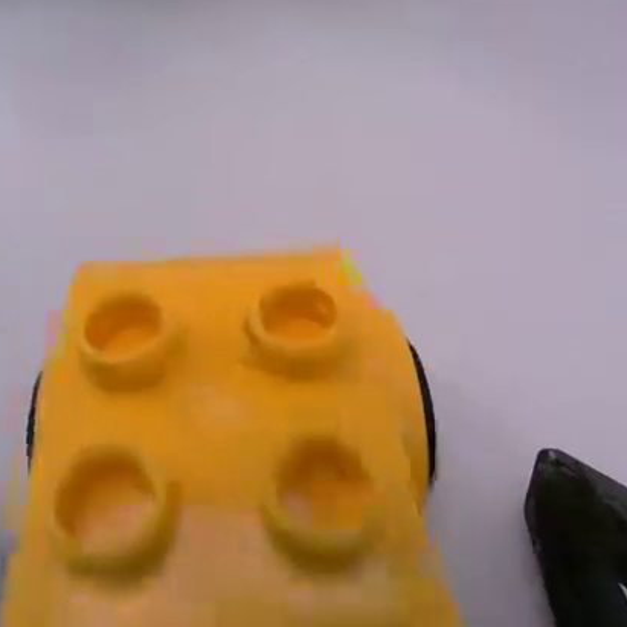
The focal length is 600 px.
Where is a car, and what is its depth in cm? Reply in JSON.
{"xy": [217, 415], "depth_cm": 7.2}
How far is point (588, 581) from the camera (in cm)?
8.1
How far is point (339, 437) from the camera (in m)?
0.07
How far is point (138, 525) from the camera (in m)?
0.06
